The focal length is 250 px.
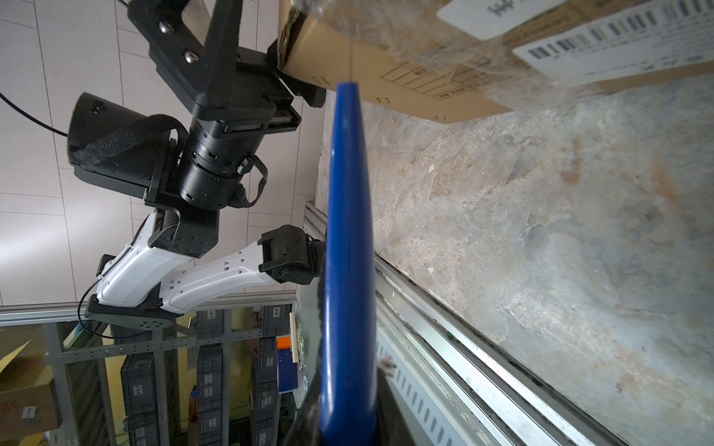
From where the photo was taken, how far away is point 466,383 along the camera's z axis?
9.74 inches

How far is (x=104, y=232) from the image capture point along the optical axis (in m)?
0.60

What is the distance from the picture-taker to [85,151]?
203mm

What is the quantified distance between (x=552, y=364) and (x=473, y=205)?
0.13 m

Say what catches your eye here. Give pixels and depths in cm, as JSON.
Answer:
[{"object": "white label", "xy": [603, 41], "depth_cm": 10.4}]

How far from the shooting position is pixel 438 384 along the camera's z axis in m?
0.27

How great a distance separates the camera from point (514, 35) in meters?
0.11

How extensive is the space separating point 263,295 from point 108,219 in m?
0.41

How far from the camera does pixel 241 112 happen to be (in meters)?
0.18

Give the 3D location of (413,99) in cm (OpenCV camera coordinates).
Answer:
(5.7, -10.7, 20.3)

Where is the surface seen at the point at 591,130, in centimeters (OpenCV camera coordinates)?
(16.3, -6.8, 16.4)

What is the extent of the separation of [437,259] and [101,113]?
332 millimetres

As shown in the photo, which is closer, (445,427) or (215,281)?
(445,427)

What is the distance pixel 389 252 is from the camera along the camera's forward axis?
367 mm

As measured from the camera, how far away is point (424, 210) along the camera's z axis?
0.996 feet

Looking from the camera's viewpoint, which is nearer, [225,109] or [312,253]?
[225,109]

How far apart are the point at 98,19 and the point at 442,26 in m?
0.72

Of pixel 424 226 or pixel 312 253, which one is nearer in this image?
pixel 424 226
